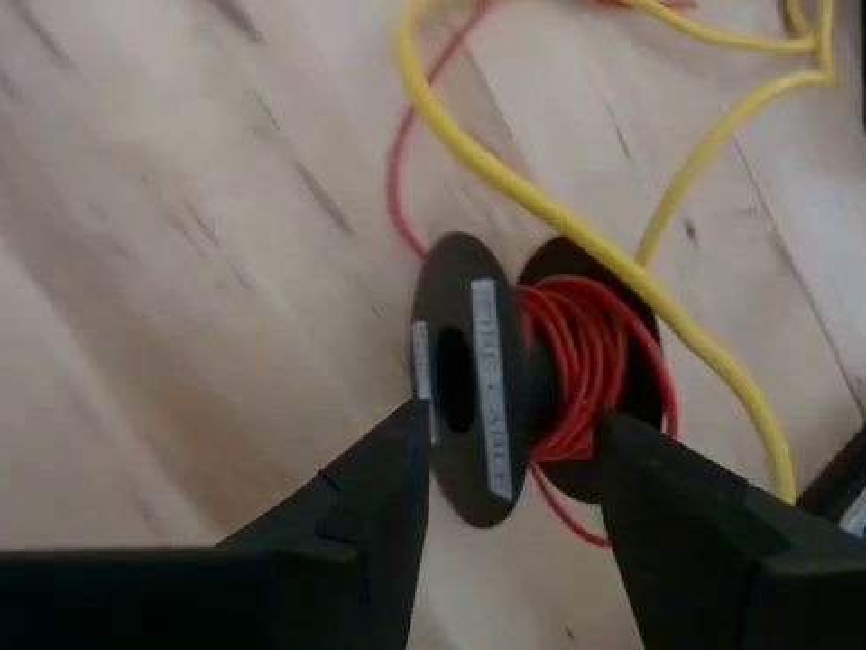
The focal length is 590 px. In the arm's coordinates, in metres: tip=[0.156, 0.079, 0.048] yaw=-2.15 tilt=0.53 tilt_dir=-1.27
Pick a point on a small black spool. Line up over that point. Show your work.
Small black spool: pixel (491, 403)
Spot straight below the gripper: (490, 419)
Error right in the image ≈ 0.001 m
Error up in the image ≈ 0.002 m
Image right, in the arm's axes = (cos(yaw), sin(yaw)) = (cos(-2.15), sin(-2.15)) = (-0.547, -0.837)
Image up, in the arm's axes = (-sin(yaw), cos(yaw)) = (0.837, -0.547)
Move = error right × image right + error up × image up = 0.001 × (-0.547, -0.837) + 0.002 × (0.837, -0.547) = (0.001, -0.002) m
Target = tip + move = (0.156, 0.079) + (0.001, -0.002) = (0.157, 0.077) m
Distance to move = √(0.001² + (-0.002)²) = 0.002 m
Already lined up (within 0.02 m)? 0.002 < 0.02, so yes
